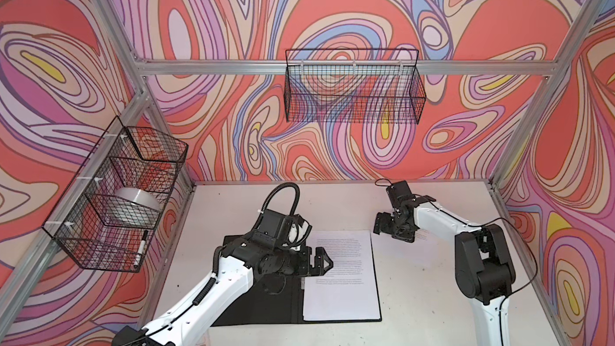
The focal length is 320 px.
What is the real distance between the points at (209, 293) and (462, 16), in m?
0.913
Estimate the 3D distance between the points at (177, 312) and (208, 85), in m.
0.760
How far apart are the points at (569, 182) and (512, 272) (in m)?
0.471
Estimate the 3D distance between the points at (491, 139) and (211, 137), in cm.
99.4
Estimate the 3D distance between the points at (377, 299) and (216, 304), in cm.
54.9
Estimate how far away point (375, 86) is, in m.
0.999
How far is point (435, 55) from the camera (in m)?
0.930
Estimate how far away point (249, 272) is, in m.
0.549
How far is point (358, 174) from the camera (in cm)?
126.0
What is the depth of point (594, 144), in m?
0.813
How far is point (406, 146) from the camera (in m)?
1.171
